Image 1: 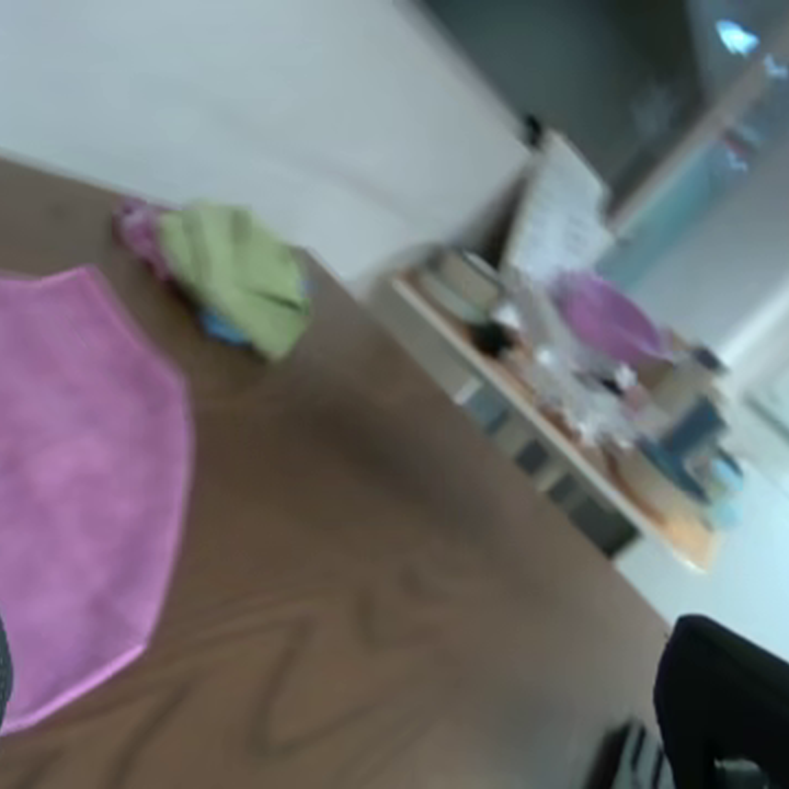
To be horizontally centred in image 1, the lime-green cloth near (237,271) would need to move right.
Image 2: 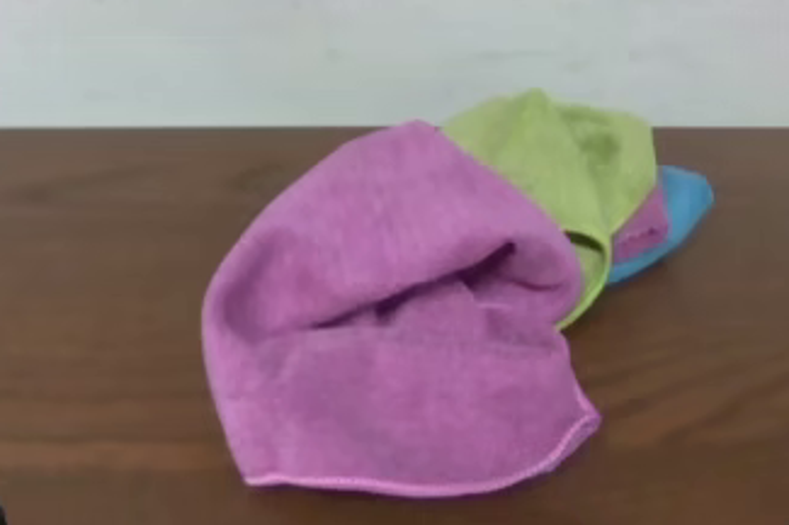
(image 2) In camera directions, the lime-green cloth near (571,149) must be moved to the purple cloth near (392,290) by 0.10 meters left, 0.08 meters down and 0.08 meters back.
